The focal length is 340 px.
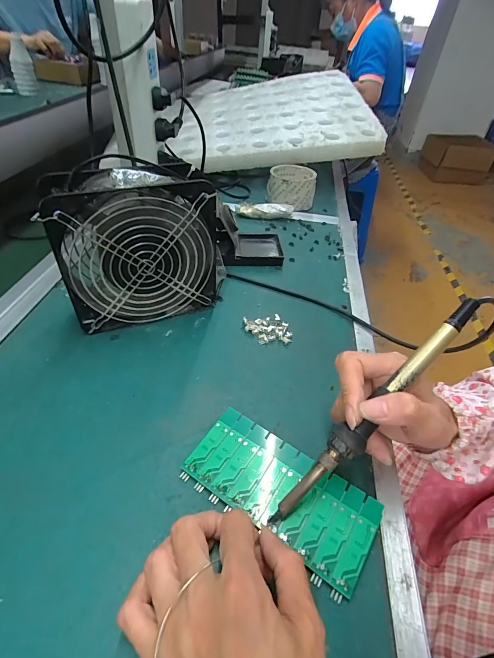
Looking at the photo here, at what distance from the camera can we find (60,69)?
1324 mm

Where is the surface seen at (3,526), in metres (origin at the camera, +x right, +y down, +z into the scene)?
(-0.164, 0.133, 0.230)

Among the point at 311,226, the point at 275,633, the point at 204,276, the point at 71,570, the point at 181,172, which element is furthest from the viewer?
the point at 311,226

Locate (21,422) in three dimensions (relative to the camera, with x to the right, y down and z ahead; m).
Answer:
(-0.189, 0.078, 0.286)

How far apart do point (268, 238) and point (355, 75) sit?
1368mm

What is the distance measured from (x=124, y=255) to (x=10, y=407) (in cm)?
16.6

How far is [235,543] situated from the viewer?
18.7 cm

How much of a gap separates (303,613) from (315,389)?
187mm

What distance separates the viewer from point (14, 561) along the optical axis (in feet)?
0.710

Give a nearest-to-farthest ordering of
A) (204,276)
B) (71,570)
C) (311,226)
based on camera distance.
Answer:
(71,570)
(204,276)
(311,226)

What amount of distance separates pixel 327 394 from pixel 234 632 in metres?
0.208

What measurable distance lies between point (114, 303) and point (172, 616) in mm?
265

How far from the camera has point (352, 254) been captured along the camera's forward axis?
1.702ft

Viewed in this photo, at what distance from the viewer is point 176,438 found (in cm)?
28.4

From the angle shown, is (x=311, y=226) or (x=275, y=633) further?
(x=311, y=226)

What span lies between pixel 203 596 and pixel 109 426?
16.0 cm

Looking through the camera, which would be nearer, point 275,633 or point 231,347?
point 275,633

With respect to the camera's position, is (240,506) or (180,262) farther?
(180,262)

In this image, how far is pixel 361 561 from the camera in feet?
0.732

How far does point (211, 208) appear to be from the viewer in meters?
0.328

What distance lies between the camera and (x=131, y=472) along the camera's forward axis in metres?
0.263

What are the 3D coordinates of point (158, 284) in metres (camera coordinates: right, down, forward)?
(-0.091, -0.047, 0.354)

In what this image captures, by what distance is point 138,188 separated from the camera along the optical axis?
0.288 metres
